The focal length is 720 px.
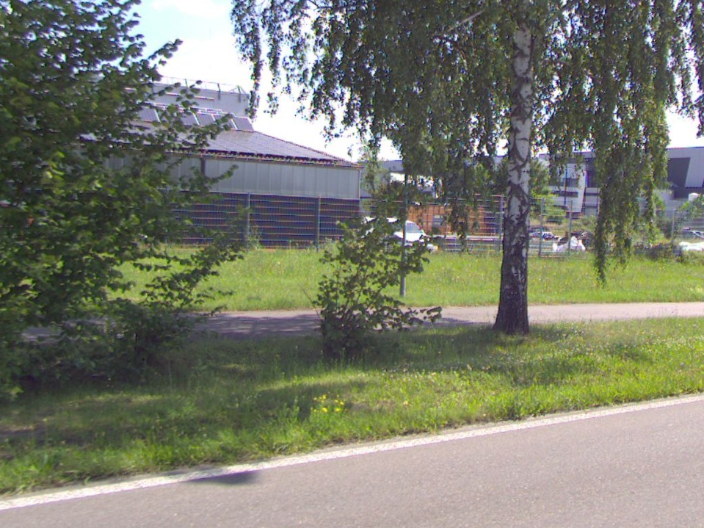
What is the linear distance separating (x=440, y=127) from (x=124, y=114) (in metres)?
4.12

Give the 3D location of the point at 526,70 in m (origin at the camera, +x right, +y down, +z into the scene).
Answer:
(2.66, -2.83, 10.80)

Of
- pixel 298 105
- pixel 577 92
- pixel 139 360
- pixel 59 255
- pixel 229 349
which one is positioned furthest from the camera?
pixel 298 105

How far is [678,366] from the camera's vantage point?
25.0 feet

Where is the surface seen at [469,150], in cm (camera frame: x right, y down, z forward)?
(170, -156, 1027)

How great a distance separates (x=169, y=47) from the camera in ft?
21.8

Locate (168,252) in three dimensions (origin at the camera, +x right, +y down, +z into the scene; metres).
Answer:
(-1.77, -0.11, 7.10)

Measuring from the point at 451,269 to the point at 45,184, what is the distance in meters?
15.1

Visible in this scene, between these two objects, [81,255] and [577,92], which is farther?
[577,92]

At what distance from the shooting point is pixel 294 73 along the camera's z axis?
11711 millimetres

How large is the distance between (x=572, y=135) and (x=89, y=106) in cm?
793

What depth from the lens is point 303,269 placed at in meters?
19.6

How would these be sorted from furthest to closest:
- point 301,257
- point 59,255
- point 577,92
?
point 301,257
point 577,92
point 59,255

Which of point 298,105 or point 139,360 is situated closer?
point 139,360

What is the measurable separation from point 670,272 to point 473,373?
22005mm

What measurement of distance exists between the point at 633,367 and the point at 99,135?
223 inches

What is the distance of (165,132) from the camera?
21.5ft

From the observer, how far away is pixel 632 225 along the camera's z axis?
41.1 feet

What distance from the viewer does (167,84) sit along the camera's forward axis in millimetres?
7121

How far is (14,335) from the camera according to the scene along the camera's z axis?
5.71m

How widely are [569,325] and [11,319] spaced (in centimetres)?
754

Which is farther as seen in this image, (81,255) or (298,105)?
(298,105)

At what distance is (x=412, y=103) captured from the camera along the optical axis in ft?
32.4
